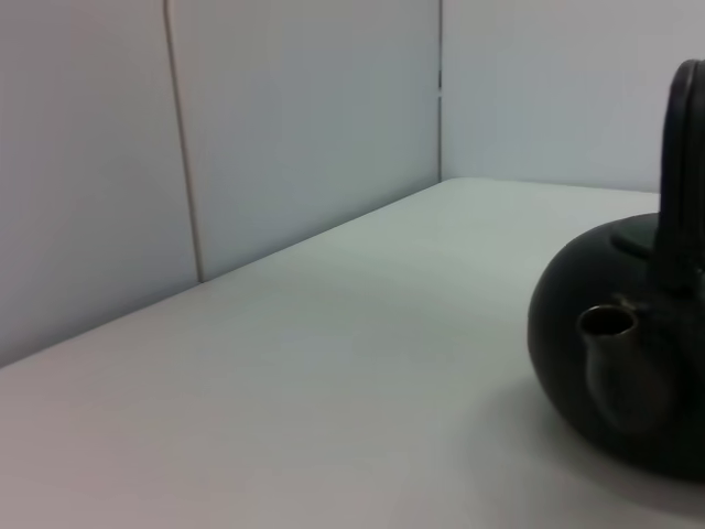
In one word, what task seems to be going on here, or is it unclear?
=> Unclear
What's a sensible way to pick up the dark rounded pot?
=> Lift by the handle, keeping it level
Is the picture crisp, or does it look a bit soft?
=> It looks a little soft, with fine detail smoothed away.
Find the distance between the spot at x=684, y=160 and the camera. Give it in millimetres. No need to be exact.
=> I'd say 229 mm.
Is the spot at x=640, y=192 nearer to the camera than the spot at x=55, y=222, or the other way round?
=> The spot at x=55, y=222 is nearer the lens.
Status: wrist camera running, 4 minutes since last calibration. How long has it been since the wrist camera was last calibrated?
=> It has been 4 minutes since the last calibration.
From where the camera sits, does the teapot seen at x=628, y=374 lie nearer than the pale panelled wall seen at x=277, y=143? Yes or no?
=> Yes
